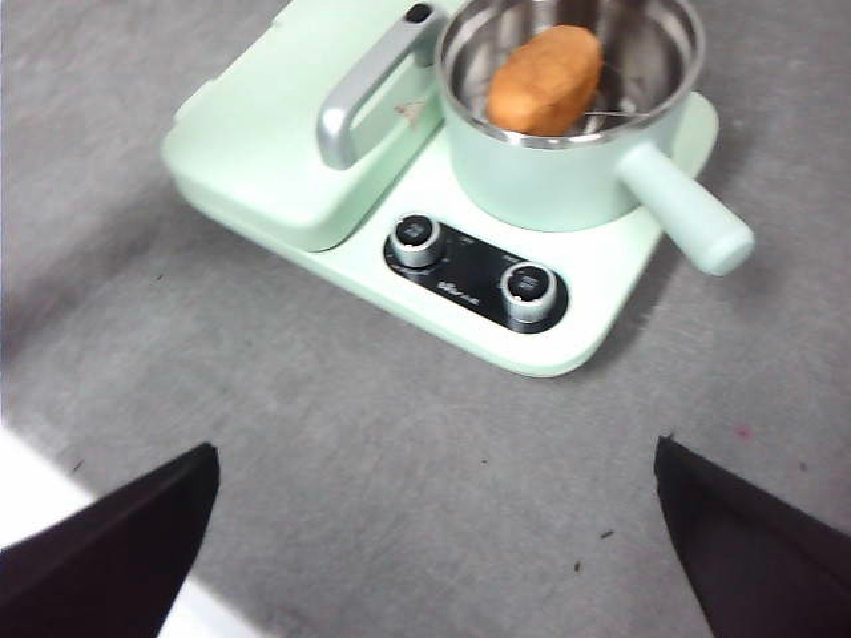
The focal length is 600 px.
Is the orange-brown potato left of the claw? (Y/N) N
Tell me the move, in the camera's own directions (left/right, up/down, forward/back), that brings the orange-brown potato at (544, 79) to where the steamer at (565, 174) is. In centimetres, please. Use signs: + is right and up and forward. (1.2, -5.7, -0.4)
